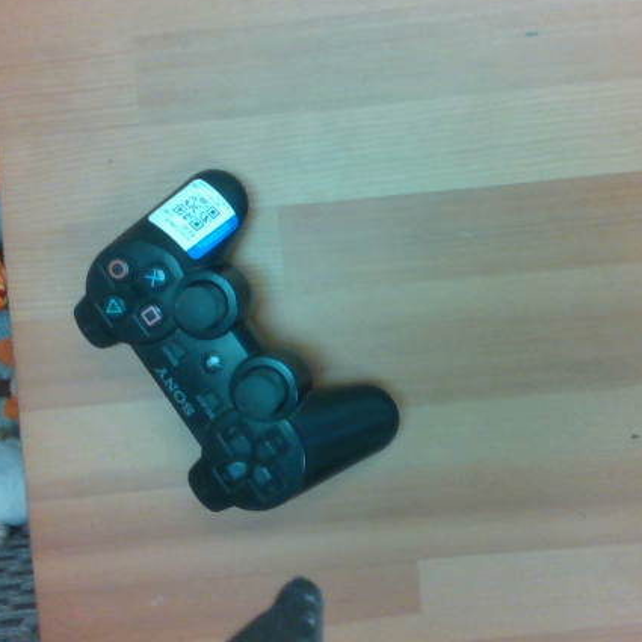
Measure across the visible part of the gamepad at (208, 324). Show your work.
Actual size ≈ 14.0 cm
Opposite edges: (136, 222), (318, 482)
Size in the image = √((318 − 136)² + (482 − 222)²) = 317 px
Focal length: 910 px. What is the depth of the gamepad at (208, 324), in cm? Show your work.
Distance from the camera = focal length × actual size / size in the image = 910 × 14.0 / 317 = 40.2 cm
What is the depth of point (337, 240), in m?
0.441
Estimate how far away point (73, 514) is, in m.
0.445
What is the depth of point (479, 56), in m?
0.438
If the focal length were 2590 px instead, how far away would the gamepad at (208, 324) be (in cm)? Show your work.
Distance from the camera = focal length × actual size / size in the image = 2590 × 14.0 / 317 = 114.4 cm
